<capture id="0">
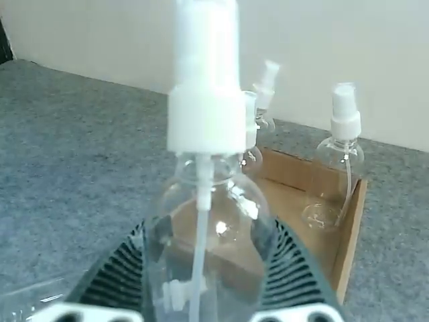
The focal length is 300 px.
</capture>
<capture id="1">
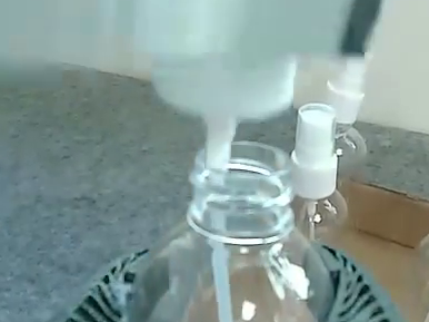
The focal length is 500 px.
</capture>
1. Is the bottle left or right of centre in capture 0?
right
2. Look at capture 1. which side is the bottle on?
right
